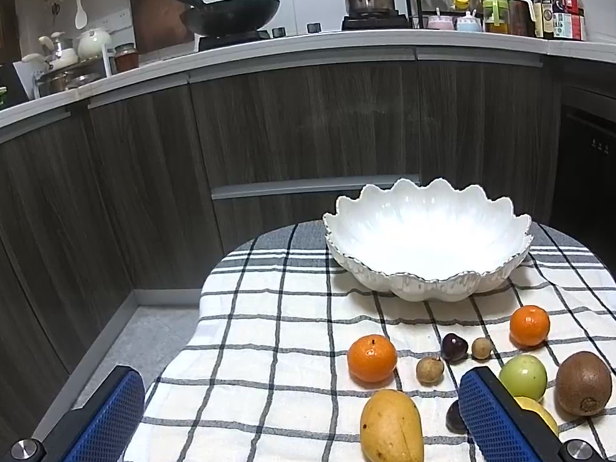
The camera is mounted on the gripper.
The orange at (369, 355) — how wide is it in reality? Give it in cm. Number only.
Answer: 4.7
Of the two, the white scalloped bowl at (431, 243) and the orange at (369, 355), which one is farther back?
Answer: white scalloped bowl
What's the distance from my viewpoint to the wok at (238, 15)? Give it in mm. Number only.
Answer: 984
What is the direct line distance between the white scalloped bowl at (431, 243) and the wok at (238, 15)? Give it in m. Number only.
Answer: 0.919
